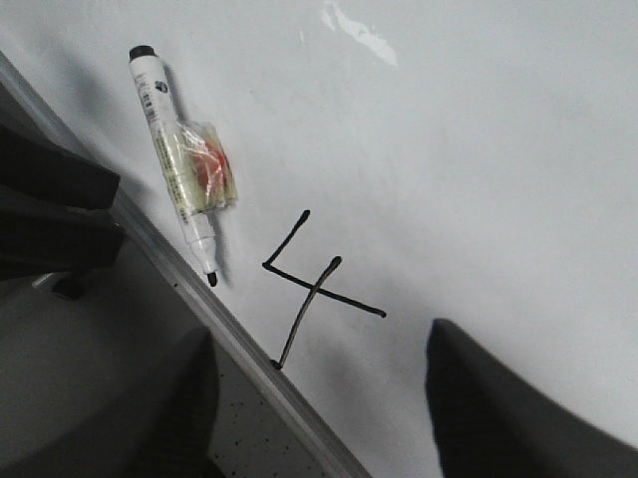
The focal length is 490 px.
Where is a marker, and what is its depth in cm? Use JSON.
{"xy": [147, 67], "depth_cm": 25.8}
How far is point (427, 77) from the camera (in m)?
0.201
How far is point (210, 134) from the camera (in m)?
0.266
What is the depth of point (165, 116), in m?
0.257
